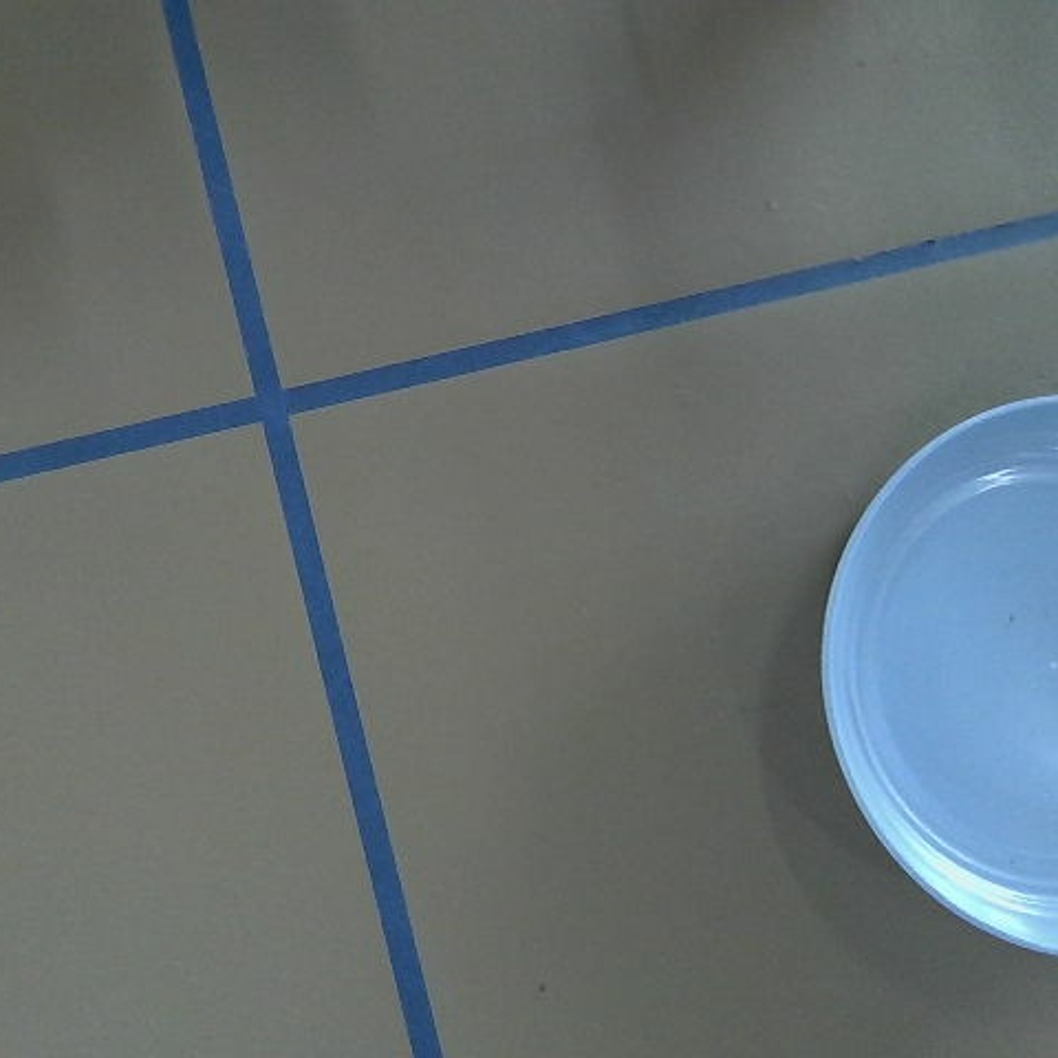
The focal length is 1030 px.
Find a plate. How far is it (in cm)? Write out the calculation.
Location: (995, 666)
Edges: (995, 408), (995, 933)
Span in pixels = 933 − 408 = 525 px
Actual span ≈ 18.7 cm
Depth = focal length × actual span / span in pixels = 1030 × 18.7 / 525 = 36.7 cm
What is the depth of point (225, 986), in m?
0.358
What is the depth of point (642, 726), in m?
0.377
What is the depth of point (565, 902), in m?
0.369
